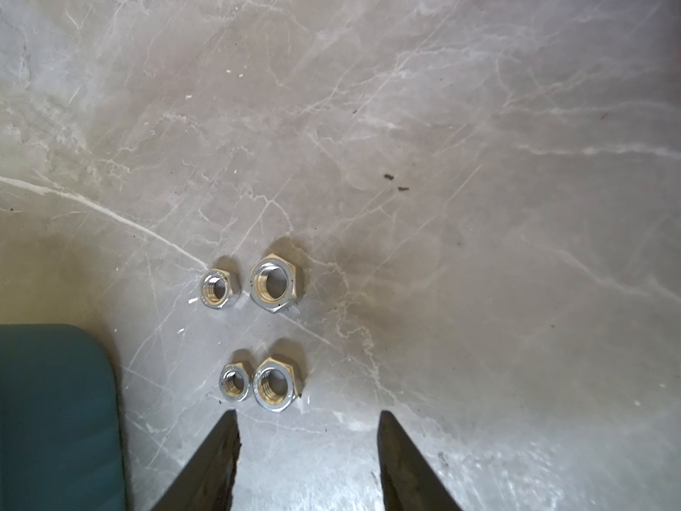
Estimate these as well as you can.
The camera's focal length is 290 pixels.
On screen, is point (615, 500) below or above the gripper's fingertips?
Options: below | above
below
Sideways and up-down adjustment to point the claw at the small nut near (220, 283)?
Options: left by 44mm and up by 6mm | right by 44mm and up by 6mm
left by 44mm and up by 6mm
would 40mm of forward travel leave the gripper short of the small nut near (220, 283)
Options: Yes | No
Yes
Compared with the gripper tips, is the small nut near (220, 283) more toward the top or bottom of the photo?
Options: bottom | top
top
